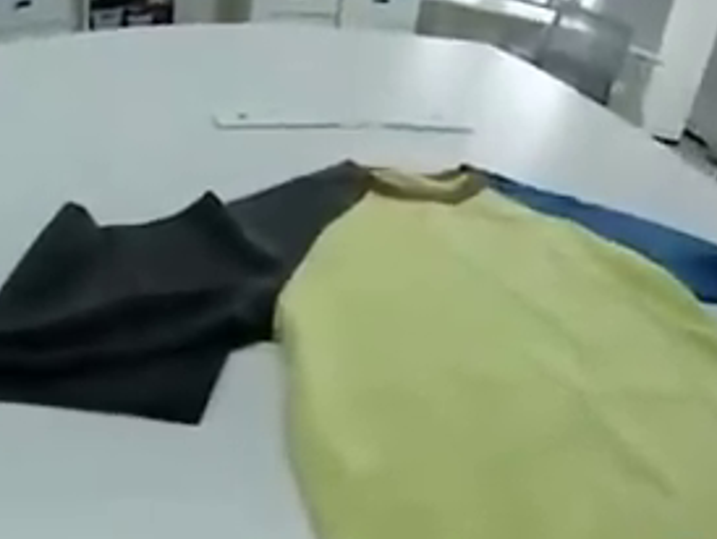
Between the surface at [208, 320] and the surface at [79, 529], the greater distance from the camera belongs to the surface at [208, 320].
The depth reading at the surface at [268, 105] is 606 mm.
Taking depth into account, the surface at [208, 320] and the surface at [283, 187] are 180 mm apart.
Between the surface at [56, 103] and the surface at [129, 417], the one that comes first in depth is the surface at [129, 417].
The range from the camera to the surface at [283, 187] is 437 mm.
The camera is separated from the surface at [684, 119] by 3927 mm.
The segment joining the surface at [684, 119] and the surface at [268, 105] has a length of 4498 mm.
